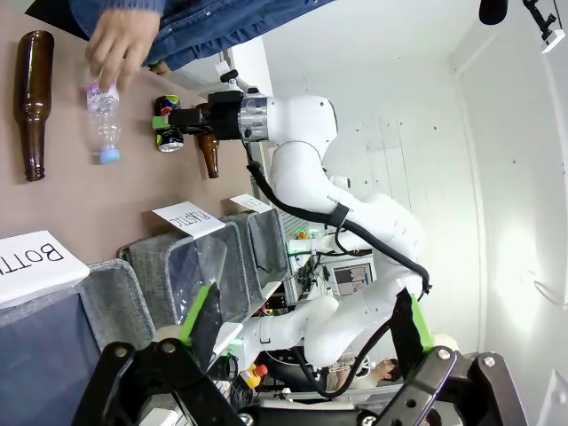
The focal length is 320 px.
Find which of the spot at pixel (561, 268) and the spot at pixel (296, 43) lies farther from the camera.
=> the spot at pixel (296, 43)
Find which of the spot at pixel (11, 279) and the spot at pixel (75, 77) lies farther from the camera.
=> the spot at pixel (75, 77)
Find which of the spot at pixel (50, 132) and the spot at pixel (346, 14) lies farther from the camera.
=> the spot at pixel (346, 14)
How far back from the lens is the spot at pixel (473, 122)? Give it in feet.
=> about 9 feet
